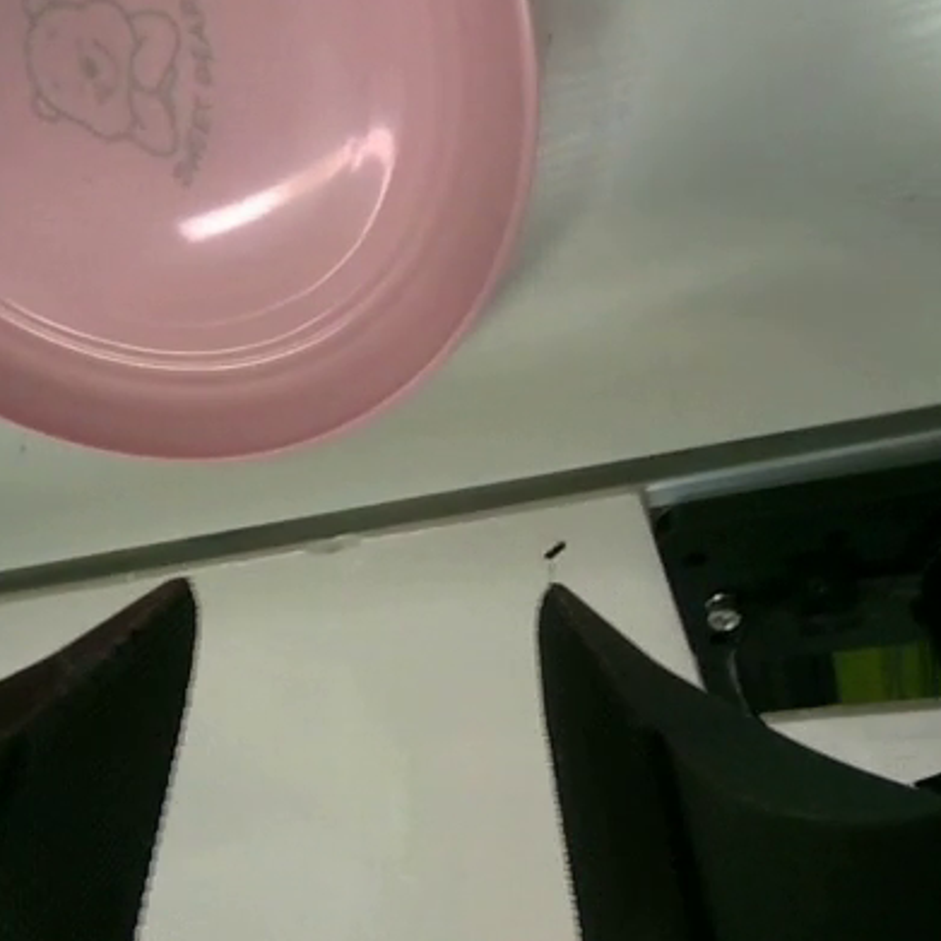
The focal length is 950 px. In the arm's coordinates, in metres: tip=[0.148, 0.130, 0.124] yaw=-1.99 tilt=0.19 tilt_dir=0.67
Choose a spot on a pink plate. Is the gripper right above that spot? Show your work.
Pink plate: pixel (164, 179)
Spot straight below the gripper: (454, 258)
Error right in the picture ≈ -0.074 m
Error up in the picture ≈ 0.008 m
Picture right, in the arm's axes = (cos(yaw), sin(yaw)) = (cos(-1.99), sin(-1.99)) = (-0.407, -0.913)
Picture up, in the arm's axes = (-sin(yaw), cos(yaw)) = (0.913, -0.407)
Move = error right × picture right + error up × picture up = -0.074 × (-0.407, -0.913) + 0.008 × (0.913, -0.407) = (0.037, 0.064) m
Target = tip + move = (0.148, 0.130) + (0.037, 0.064) = (0.185, 0.194) m
Distance to move = √(0.037² + 0.064²) = 0.074 m
Lined up (within 0.02 m)? 0.074 ≥ 0.02, so no
